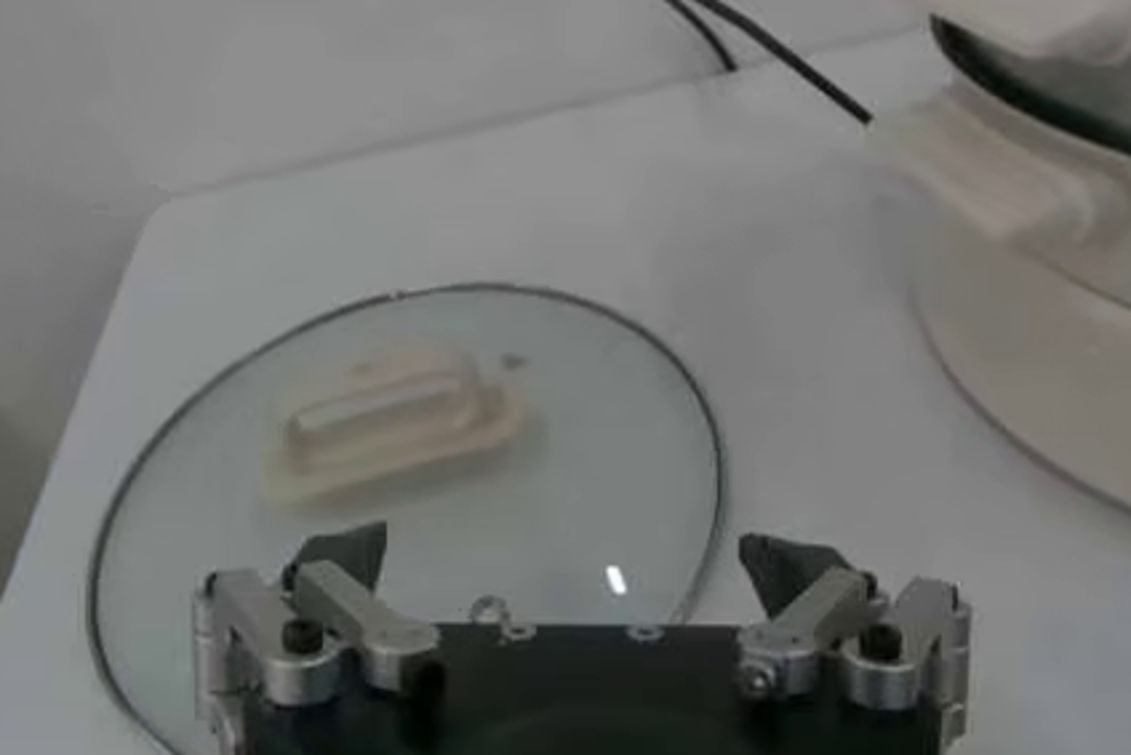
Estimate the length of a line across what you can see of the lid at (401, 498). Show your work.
Physical size ≈ 28.3 cm
Endpoints: (88, 599), (702, 402)
Size in the image = √((702 - 88)² + (599 - 402)²) = 645 px
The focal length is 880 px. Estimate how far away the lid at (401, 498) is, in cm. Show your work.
Depth = focal length · physical size / size in the image = 880 · 28.3 / 645 = 38.6 cm
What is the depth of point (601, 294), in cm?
48.5
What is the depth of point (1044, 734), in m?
0.275
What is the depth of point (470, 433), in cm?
36.7
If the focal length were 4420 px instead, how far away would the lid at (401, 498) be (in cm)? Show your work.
Depth = focal length · physical size / size in the image = 4420 · 28.3 / 645 = 193.9 cm
